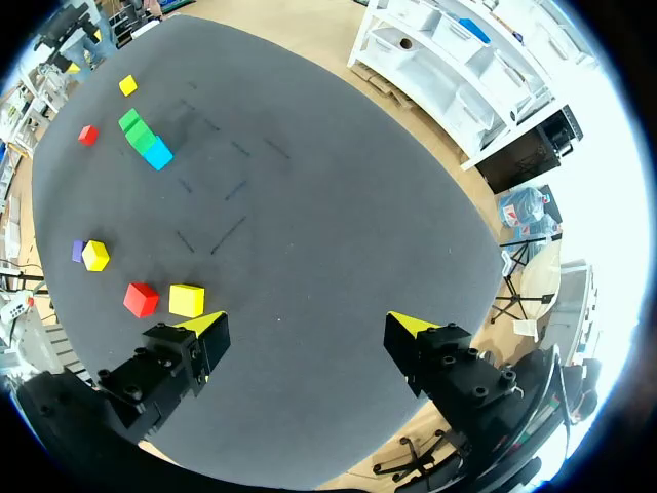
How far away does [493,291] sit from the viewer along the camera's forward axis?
0.903 ft

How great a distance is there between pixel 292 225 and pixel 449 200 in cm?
23.6

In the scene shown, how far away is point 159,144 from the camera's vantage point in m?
0.201

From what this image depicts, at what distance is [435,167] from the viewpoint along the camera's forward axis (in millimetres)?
286

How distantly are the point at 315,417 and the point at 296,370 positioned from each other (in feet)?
0.269

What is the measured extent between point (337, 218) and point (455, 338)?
0.657 ft

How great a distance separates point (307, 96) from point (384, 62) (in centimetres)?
129.8

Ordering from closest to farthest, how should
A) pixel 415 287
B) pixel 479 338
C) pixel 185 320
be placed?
pixel 185 320 < pixel 415 287 < pixel 479 338

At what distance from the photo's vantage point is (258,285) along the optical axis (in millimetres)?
229

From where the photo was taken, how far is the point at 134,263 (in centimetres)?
20.8

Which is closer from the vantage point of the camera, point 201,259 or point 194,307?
point 194,307

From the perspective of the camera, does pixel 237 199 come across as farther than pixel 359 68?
No

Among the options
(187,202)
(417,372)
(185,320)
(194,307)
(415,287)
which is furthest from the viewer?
(415,287)

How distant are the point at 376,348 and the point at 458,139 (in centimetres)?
140.4

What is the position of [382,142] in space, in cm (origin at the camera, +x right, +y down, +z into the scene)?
(9.5, -14.0, 27.8)

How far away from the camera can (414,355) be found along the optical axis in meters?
0.073

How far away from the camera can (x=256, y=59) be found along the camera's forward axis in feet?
0.916

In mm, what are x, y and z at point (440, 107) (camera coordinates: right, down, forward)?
(798, -846, 1022)

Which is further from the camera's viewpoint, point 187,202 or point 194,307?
point 187,202

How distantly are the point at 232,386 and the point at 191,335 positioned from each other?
200 millimetres

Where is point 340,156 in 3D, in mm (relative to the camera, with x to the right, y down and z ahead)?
(32, -108, 265)

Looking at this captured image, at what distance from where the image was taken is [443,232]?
272 millimetres

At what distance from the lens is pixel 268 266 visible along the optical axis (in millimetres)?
233
